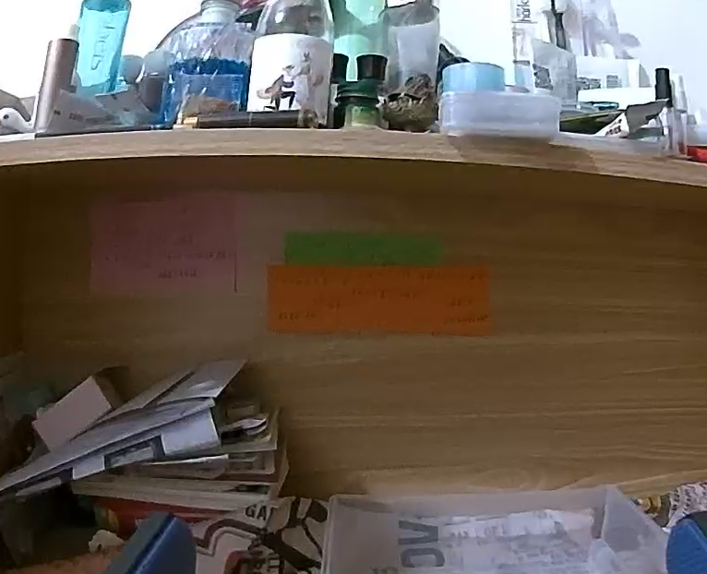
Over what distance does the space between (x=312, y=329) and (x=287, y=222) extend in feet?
0.324

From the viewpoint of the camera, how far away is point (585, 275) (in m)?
0.515

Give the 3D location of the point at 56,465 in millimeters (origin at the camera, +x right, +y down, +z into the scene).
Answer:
(-208, 114, 338)

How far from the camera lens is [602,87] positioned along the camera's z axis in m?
0.458

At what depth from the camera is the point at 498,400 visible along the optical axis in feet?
1.714

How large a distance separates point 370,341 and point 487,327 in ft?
0.361

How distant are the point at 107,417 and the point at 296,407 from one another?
0.591 feet

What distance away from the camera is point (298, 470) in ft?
1.708

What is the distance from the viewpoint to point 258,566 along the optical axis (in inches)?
16.11

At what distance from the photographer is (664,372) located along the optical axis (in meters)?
0.524

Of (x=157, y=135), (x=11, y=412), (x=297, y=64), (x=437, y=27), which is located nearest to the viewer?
(x=157, y=135)

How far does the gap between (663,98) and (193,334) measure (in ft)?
1.401

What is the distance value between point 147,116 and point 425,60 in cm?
20.6

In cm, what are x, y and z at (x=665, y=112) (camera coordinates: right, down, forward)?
(19.0, -11.5, 30.5)

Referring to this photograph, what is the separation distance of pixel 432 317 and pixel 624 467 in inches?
10.54

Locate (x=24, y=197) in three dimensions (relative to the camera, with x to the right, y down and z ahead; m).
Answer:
(-0.325, -0.095, 0.487)

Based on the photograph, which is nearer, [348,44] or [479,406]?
[348,44]

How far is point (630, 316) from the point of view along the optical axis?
1.704 ft

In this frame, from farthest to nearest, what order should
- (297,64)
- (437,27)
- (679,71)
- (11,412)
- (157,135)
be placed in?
1. (679,71)
2. (11,412)
3. (437,27)
4. (297,64)
5. (157,135)

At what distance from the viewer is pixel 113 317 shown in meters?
0.505

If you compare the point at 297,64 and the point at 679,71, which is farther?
the point at 679,71

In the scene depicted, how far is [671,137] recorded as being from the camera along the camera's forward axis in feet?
1.016

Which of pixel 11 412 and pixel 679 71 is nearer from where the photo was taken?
pixel 11 412
